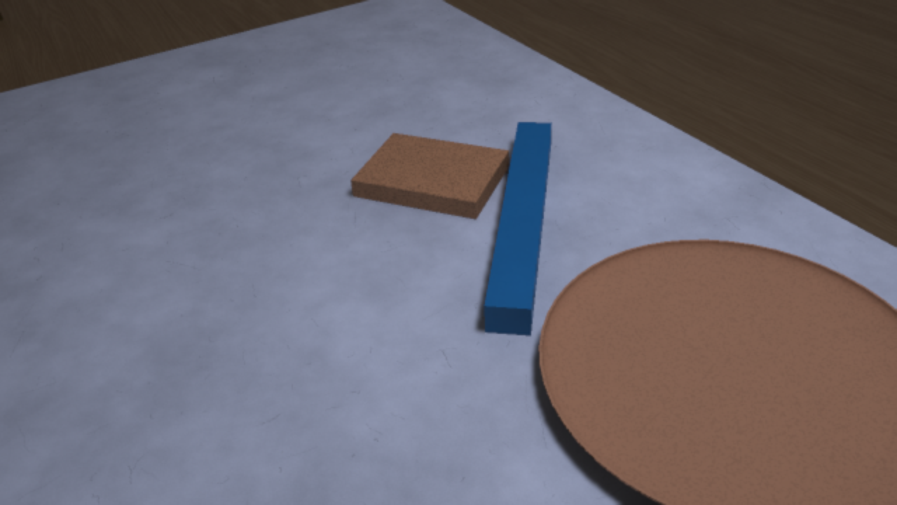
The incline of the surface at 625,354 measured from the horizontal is 0 deg.
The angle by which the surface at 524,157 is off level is 0 deg.
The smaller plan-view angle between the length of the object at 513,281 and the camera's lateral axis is 81 deg.
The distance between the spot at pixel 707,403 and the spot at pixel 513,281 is 0.15 m.
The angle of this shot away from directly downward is 52 deg.
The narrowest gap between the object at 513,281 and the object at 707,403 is 0.01 m.
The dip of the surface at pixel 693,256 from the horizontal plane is 23 deg.
